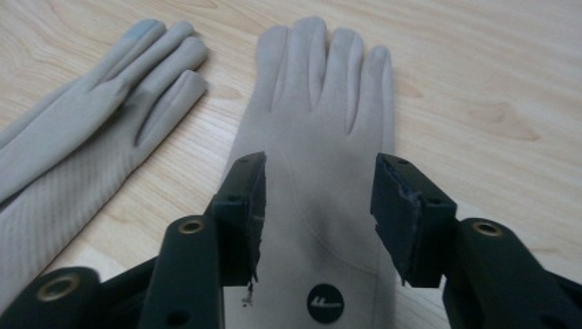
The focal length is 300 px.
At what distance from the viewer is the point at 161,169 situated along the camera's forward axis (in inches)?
6.36

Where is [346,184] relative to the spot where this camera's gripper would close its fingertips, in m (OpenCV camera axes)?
(0.017, 0.003, 0.026)

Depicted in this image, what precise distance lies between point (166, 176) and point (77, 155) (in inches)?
1.68

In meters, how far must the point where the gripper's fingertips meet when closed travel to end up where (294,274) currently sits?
0.041

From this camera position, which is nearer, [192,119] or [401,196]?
[401,196]

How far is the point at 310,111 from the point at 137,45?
120 mm

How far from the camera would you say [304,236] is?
0.129 metres

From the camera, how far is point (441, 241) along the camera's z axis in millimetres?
72

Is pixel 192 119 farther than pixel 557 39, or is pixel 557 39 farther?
pixel 557 39

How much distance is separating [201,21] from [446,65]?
175mm

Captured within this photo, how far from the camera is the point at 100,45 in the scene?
0.208 m

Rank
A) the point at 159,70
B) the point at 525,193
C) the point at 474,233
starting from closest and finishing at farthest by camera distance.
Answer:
the point at 474,233 < the point at 525,193 < the point at 159,70

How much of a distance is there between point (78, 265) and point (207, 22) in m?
0.175

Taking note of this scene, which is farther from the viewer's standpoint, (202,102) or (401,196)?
(202,102)

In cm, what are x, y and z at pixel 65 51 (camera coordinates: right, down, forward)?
(-15.7, -7.9, 20.6)

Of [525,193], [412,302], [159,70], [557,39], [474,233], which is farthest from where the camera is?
[557,39]

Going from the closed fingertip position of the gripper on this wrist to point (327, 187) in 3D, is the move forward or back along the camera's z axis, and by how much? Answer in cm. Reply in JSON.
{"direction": "forward", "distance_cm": 2.5}

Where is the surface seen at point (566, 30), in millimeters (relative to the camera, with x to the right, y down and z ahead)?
(193, -94, 209)

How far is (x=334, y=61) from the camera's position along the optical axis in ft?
0.565

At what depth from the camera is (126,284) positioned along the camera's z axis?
0.063 m

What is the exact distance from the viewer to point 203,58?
19.7cm

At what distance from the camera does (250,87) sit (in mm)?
188

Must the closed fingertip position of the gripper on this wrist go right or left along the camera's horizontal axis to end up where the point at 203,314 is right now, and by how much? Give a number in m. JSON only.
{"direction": "left", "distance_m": 0.022}

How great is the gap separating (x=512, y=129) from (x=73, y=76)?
27.5 cm

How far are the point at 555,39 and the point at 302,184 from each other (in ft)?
0.697

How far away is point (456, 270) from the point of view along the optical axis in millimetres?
68

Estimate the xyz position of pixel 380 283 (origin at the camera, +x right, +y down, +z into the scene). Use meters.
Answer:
(0.038, 0.050, 0.124)
